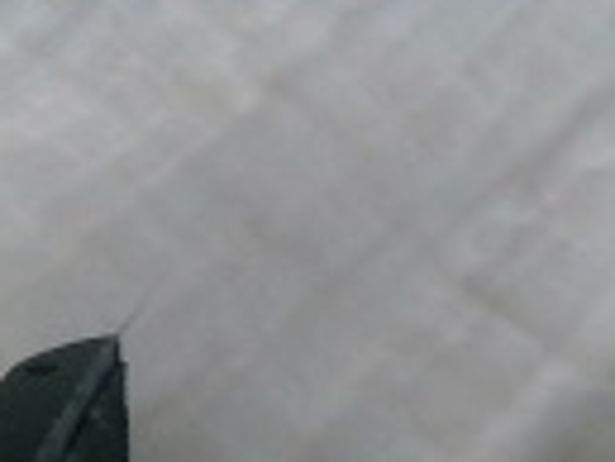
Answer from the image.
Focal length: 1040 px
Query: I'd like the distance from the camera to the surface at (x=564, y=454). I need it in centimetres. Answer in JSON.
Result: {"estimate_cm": 11.2}
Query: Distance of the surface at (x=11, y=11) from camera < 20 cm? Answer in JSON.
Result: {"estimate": true}
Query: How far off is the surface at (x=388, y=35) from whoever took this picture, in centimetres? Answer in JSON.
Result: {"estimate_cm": 14.4}
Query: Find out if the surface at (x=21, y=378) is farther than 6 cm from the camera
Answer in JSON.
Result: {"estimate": true}
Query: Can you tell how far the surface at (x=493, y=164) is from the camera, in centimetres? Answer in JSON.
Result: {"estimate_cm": 13.3}
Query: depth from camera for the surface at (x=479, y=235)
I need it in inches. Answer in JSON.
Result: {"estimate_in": 5.0}
